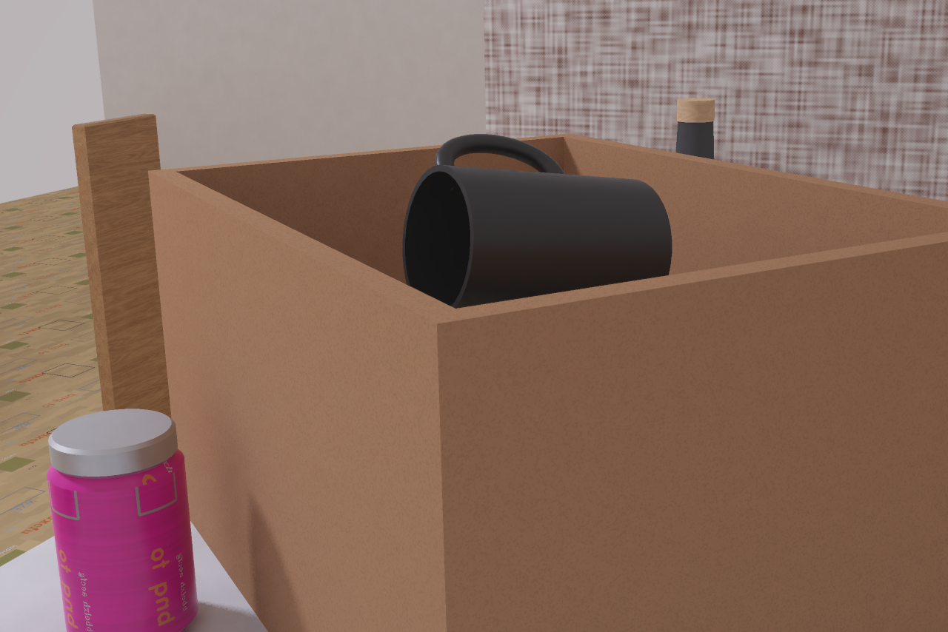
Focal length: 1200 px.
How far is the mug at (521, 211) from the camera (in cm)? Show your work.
Actual span ≈ 12.7 cm
Edge pixels: (403, 230), (654, 191)
Span in the image = sqrt((654 - 403)^2 + (230 - 191)^2) = 254 px
Distance from the camera = focal length * actual span / span in the image = 1200 * 12.7 / 254 = 60.0 cm
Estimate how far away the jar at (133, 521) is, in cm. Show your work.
Actual span ≈ 6.6 cm
Edge pixels: (53, 529), (189, 516)
Span in the image = sqrt((189 - 53)^2 + (529 - 516)^2) = 137 px
Distance from the camera = focal length * actual span / span in the image = 1200 * 6.6 / 137 = 57.8 cm
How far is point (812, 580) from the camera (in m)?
0.49
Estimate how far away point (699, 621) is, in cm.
46.8
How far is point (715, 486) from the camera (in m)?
0.46
